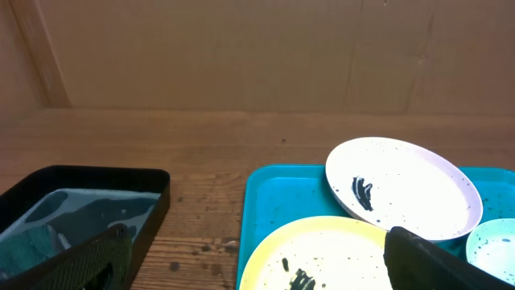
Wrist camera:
(1) Fingertips: closer than 40 centimeters to the yellow-green plate at [323, 252]? Format: JSON
Solution: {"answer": true}
(2) The distance from the gripper fingertips to the white plate at [424, 200] is what (cm)? Format: JSON
Solution: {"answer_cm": 33}
(3) Tool tip moves 30 centimeters along its heading. Still short of the tray at [288, 194] afterwards? Format: JSON
Solution: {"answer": false}
